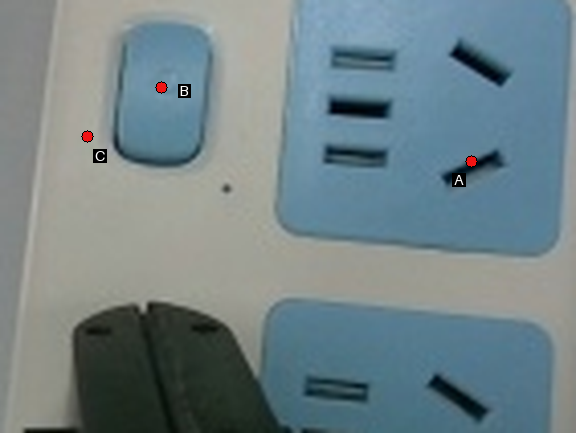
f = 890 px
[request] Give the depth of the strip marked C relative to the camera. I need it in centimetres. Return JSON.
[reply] {"answer_cm": 11.9}
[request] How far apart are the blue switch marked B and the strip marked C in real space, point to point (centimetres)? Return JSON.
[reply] {"answer_cm": 1.2}
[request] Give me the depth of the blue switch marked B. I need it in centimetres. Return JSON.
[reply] {"answer_cm": 11.9}
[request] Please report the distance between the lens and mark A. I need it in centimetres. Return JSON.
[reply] {"answer_cm": 12.2}
